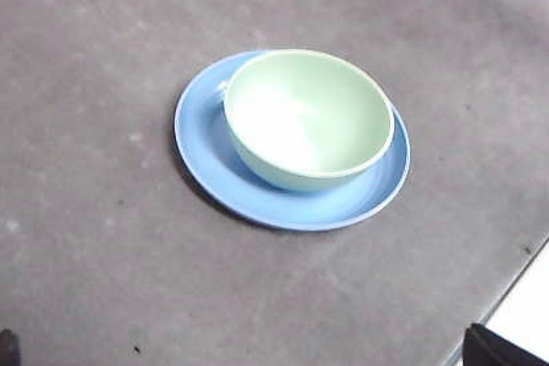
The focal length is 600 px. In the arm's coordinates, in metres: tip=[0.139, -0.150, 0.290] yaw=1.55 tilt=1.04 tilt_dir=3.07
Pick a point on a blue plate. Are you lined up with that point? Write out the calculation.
Blue plate: at (205, 147)
Going straight down, the gripper lands: below the image
Gap right in the image ≈ -0.011 m
Gap up in the image ≈ 0.296 m
Image right, in the arm's axes = (cos(yaw), sin(yaw)) = (cos(1.55), sin(1.55)) = (0.021, 1.000)
Image up, in the arm's axes = (-sin(yaw), cos(yaw)) = (-1.000, 0.021)
Move = gap right × image right + gap up × image up = -0.011 × (0.021, 1.000) + 0.296 × (-1.000, 0.021) = (-0.296, -0.005) m
Goal = tip + move = (0.139, -0.150) + (-0.296, -0.005) = (-0.157, -0.155) m
Length of the move = √((-0.296)² + (-0.005)²) = 0.296 m
Lined up (within 0.02 m)? 0.296 ≥ 0.02, so no
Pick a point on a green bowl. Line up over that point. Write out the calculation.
Green bowl: at (308, 119)
Going straight down, the gripper lands: below the image
Gap right in the image ≈ 0.079 m
Gap up in the image ≈ 0.337 m
Image right, in the arm's axes = (cos(yaw), sin(yaw)) = (cos(1.55), sin(1.55)) = (0.021, 1.000)
Image up, in the arm's axes = (-sin(yaw), cos(yaw)) = (-1.000, 0.021)
Move = gap right × image right + gap up × image up = 0.079 × (0.021, 1.000) + 0.337 × (-1.000, 0.021) = (-0.335, 0.086) m
Goal = tip + move = (0.139, -0.150) + (-0.335, 0.086) = (-0.196, -0.064) m
Length of the move = √((-0.335)² + 0.086²) = 0.346 m
Lined up before moving (within 0.02 m)? 0.346 ≥ 0.02, so no
